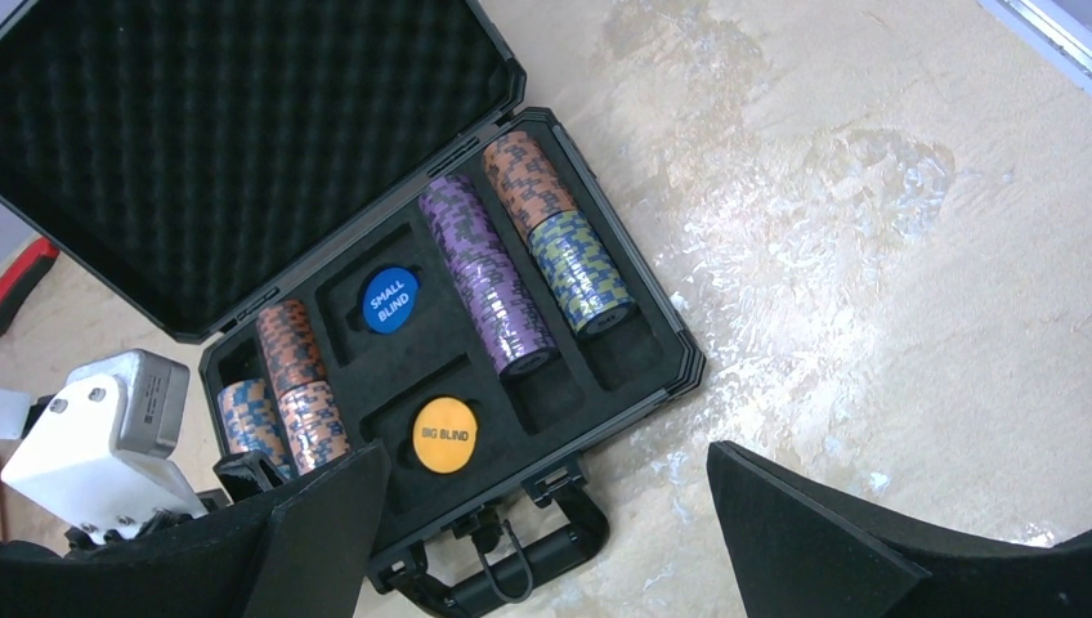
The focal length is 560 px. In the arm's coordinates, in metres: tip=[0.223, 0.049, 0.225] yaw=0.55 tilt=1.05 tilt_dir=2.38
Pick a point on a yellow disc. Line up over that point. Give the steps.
Yellow disc: at (444, 428)
Spot straight below the gripper: (690, 457)
Offset right in the image ~ -0.150 m
Offset up in the image ~ 0.020 m
Image right, in the arm's axes = (cos(yaw), sin(yaw)) = (cos(0.55), sin(0.55)) = (0.853, 0.523)
Image up, in the arm's axes = (-sin(yaw), cos(yaw)) = (-0.523, 0.853)
Move = offset right * image right + offset up * image up = -0.150 * (0.853, 0.523) + 0.020 * (-0.523, 0.853) = (-0.138, -0.061) m
Goal = tip + move = (0.223, 0.049) + (-0.138, -0.061) = (0.085, -0.012) m
Distance to move = sqrt((-0.138)**2 + (-0.061)**2) = 0.151 m
Lined up before the move (within 0.02 m)? 0.151 >= 0.02, so no
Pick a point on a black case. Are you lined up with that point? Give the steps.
Black case: at (225, 129)
Spot straight below the gripper: (690, 457)
Offset right in the image ~ -0.276 m
Offset up in the image ~ 0.219 m
Image right, in the arm's axes = (cos(yaw), sin(yaw)) = (cos(0.55), sin(0.55)) = (0.853, 0.523)
Image up, in the arm's axes = (-sin(yaw), cos(yaw)) = (-0.523, 0.853)
Move = offset right * image right + offset up * image up = -0.276 * (0.853, 0.523) + 0.219 * (-0.523, 0.853) = (-0.350, 0.042) m
Goal = tip + move = (0.223, 0.049) + (-0.350, 0.042) = (-0.127, 0.091) m
Distance to move = sqrt((-0.350)**2 + 0.042**2) = 0.353 m
Lined up (within 0.02 m)? 0.353 >= 0.02, so no
